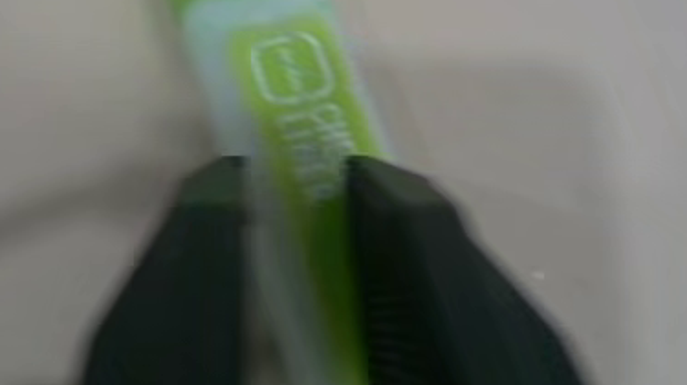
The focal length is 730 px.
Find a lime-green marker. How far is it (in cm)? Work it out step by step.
Location: (284, 96)
Opposite edges: (252, 172), (380, 132)
Span in the image = sqrt((380 - 252)^2 + (172 - 132)^2) = 134 px
Actual span ≈ 2.0 cm
Distance = focal length * actual span / span in the image = 730 * 2.0 / 134 = 10.9 cm
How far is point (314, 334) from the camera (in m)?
0.096
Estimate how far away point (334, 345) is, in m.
0.095
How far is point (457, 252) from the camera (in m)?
0.074
